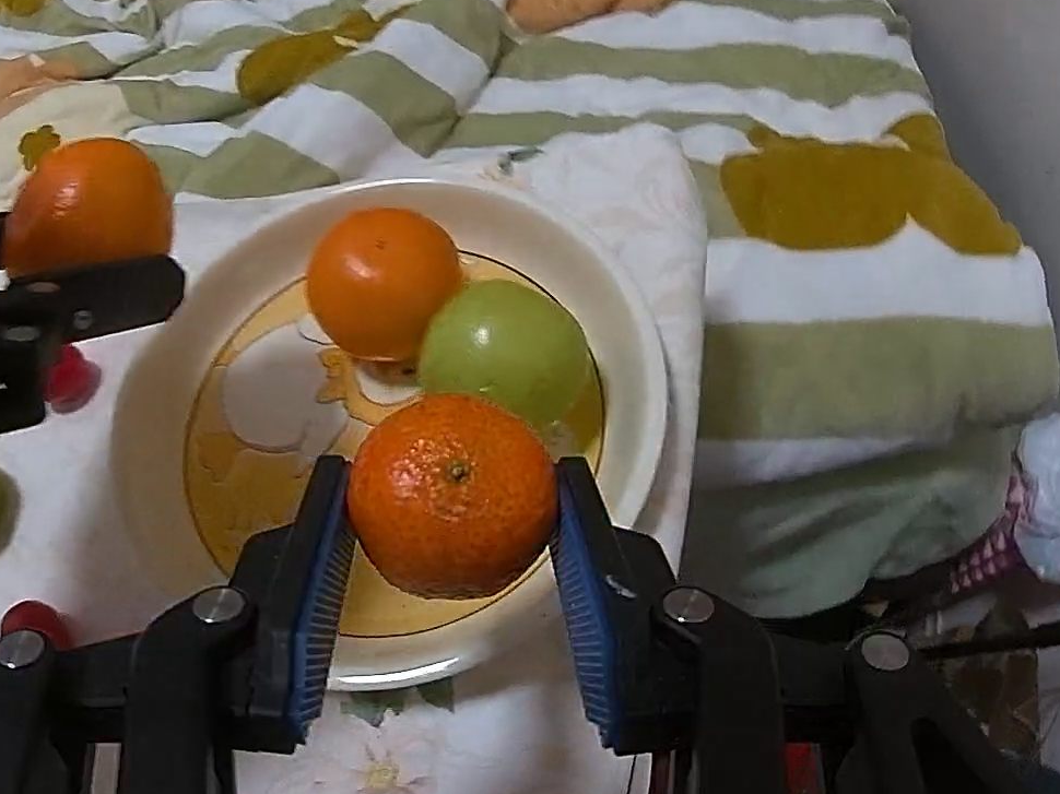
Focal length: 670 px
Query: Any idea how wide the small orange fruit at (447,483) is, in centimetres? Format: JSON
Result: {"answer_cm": 3.4}
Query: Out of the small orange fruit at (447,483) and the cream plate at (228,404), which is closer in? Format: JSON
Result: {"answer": "small orange fruit"}
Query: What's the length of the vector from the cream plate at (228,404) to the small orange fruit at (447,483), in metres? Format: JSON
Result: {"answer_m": 0.183}
